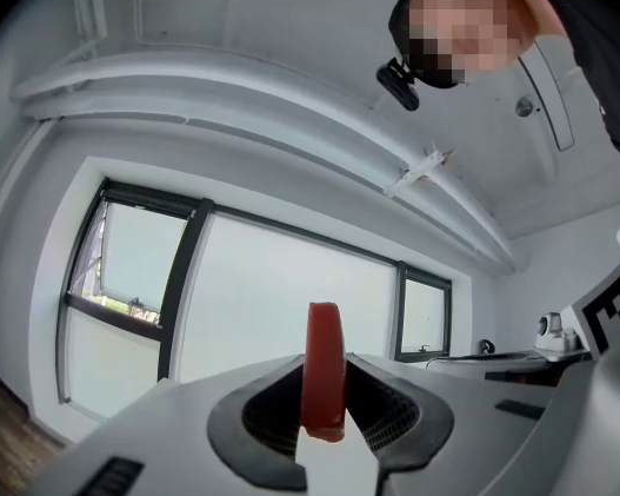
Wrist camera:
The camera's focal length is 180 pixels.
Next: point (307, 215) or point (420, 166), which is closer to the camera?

Point (420, 166)

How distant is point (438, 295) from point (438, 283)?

Roughly 15 centimetres

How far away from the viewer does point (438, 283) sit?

Roughly 162 centimetres

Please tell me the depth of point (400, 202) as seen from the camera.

Roughly 114 centimetres

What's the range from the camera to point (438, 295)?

Roughly 165 centimetres

